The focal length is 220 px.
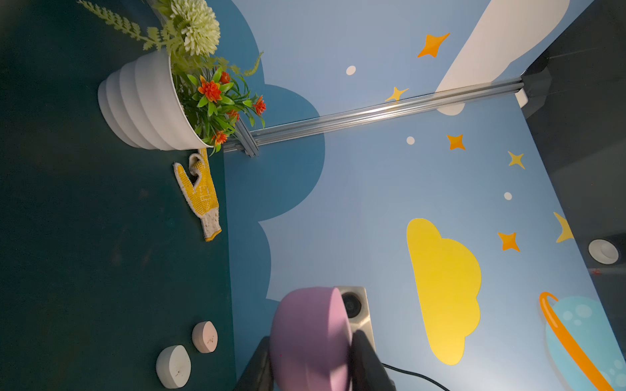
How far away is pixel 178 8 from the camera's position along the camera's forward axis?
283 mm

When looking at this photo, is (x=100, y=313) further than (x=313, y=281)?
No

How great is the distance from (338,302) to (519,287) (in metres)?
0.743

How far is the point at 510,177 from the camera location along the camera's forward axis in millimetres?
656

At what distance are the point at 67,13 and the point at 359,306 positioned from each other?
46.9cm

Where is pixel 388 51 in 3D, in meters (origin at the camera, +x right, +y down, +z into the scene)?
(0.178, -0.317, 0.571)

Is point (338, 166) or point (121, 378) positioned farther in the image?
point (338, 166)

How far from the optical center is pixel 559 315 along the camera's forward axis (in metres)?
0.552

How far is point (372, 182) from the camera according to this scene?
68.1 centimetres

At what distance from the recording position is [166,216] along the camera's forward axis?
0.388m

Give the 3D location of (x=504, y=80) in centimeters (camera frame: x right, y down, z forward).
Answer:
(57.2, -31.8, 71.7)

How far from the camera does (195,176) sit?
1.646ft

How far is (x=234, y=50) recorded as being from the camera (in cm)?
50.2

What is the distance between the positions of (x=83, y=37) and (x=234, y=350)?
60.8 cm

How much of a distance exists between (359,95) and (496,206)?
482mm

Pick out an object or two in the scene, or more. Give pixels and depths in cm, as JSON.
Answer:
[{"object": "white case", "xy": [173, 366], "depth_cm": 30.0}]

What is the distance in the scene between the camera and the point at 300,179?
27.79 inches

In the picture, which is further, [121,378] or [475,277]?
[475,277]
